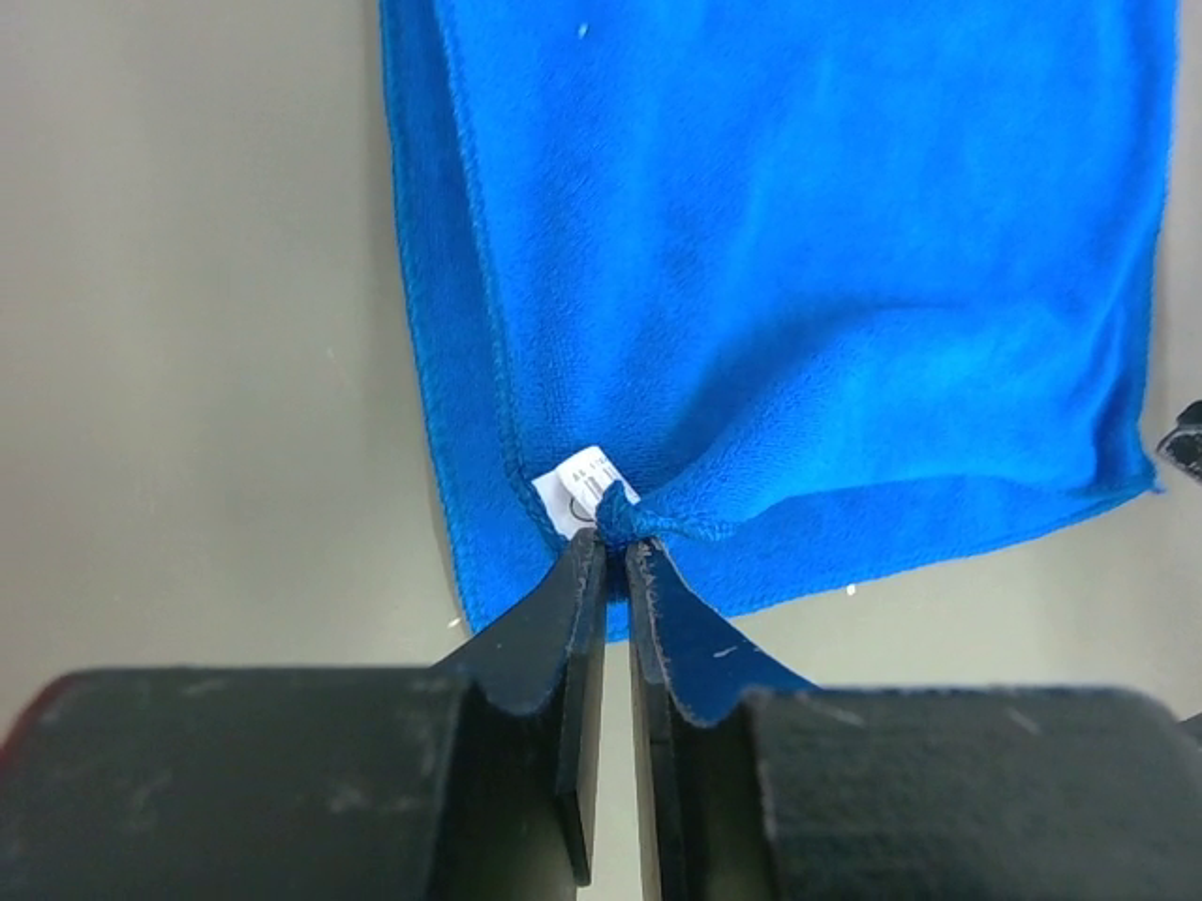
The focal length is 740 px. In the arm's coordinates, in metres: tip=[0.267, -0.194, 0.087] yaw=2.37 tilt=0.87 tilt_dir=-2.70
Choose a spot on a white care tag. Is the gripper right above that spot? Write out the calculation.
White care tag: at (573, 487)
Spot straight below the gripper: (566, 521)
Gap right in the picture ~ 0.002 m
Gap up in the picture ~ 0.008 m
Picture right, in the arm's axes = (cos(yaw), sin(yaw)) = (cos(2.37), sin(2.37)) = (-0.717, 0.697)
Picture up, in the arm's axes = (-sin(yaw), cos(yaw)) = (-0.697, -0.717)
Move = gap right * picture right + gap up * picture up = 0.002 * (-0.717, 0.697) + 0.008 * (-0.697, -0.717) = (-0.007, -0.004) m
Goal = tip + move = (0.267, -0.194) + (-0.007, -0.004) = (0.260, -0.198) m
Distance to move = sqrt((-0.007)**2 + (-0.004)**2) = 0.008 m
Lined up (within 0.02 m)? 0.008 < 0.02, so yes
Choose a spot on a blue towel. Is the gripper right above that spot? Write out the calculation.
Blue towel: at (808, 258)
Spot straight below the gripper: (566, 521)
Gap right in the picture ~ 0.087 m
Gap up in the picture ~ 0.072 m
Picture right, in the arm's axes = (cos(yaw), sin(yaw)) = (cos(2.37), sin(2.37)) = (-0.717, 0.697)
Picture up, in the arm's axes = (-sin(yaw), cos(yaw)) = (-0.697, -0.717)
Move = gap right * picture right + gap up * picture up = 0.087 * (-0.717, 0.697) + 0.072 * (-0.697, -0.717) = (-0.113, 0.009) m
Goal = tip + move = (0.267, -0.194) + (-0.113, 0.009) = (0.154, -0.185) m
Distance to move = sqrt((-0.113)**2 + 0.009**2) = 0.113 m
Lined up (within 0.02 m)? 0.113 >= 0.02, so no
